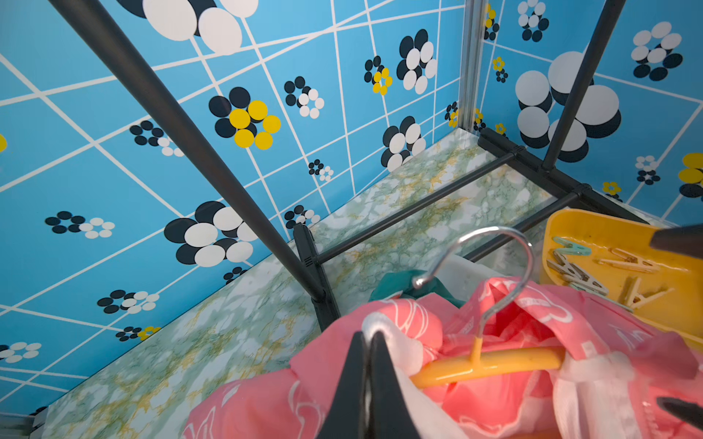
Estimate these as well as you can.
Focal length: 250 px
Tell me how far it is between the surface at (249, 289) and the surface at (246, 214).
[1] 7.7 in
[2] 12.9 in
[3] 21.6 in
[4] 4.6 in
[2] 12.9 in
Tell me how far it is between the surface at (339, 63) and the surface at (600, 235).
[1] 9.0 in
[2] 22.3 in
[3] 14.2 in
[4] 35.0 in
[2] 22.3 in
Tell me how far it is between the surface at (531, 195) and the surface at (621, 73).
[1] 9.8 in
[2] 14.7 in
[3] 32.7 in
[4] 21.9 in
[1] 9.8 in
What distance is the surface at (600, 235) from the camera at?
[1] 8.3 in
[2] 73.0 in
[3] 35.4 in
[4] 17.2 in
[4] 17.2 in
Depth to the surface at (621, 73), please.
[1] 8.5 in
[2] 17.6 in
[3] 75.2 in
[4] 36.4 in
[2] 17.6 in
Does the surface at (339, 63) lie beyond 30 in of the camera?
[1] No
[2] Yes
[1] No
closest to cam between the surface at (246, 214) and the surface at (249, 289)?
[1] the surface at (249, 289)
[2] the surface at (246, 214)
[2] the surface at (246, 214)
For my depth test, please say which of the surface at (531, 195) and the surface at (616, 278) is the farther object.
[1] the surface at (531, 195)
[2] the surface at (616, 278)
[1] the surface at (531, 195)
